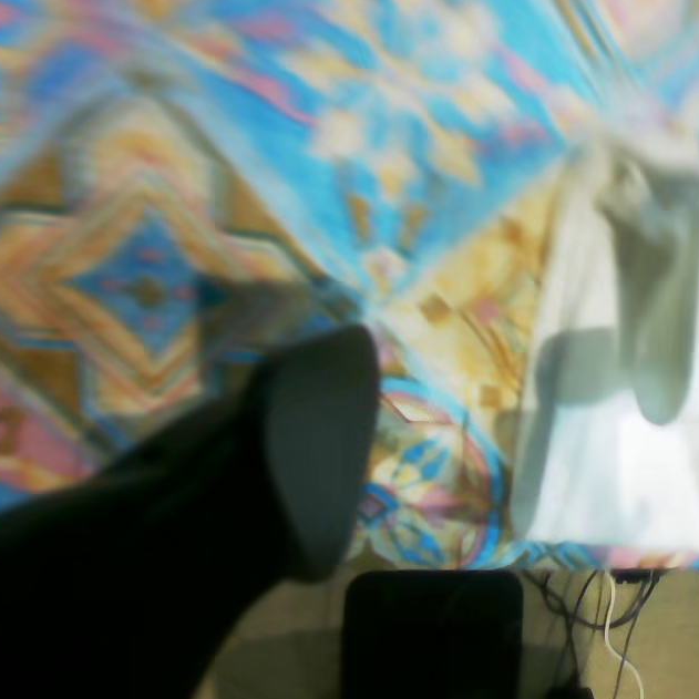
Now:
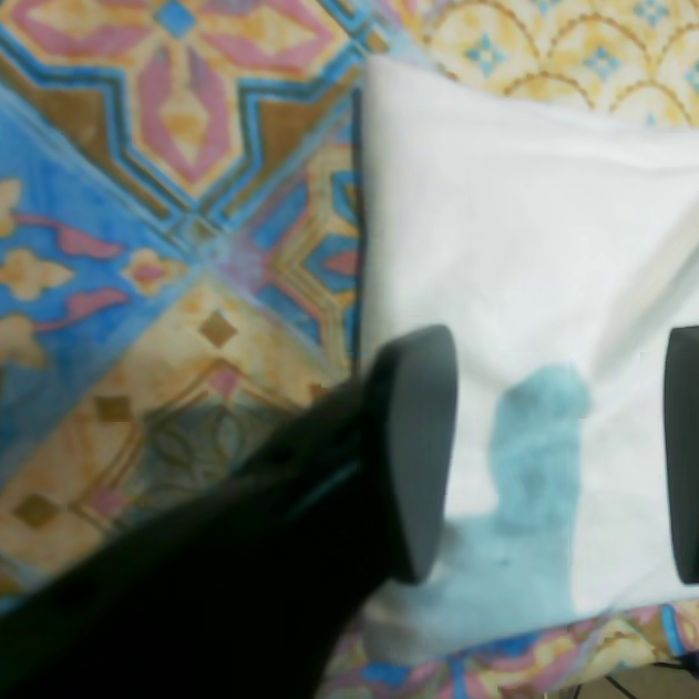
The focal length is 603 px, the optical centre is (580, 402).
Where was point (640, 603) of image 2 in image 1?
out of view
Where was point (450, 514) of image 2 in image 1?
out of view
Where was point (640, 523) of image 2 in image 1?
out of view
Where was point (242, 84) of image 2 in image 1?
out of view
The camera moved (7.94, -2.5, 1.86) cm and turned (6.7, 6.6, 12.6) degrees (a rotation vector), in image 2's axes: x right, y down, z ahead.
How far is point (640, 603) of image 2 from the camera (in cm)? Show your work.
Same point in image 1: out of view, so can't triangulate
Estimated depth ~ 22.5 cm
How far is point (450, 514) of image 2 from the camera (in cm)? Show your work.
Same point in image 1: out of view, so can't triangulate
Estimated depth ~ 19.3 cm
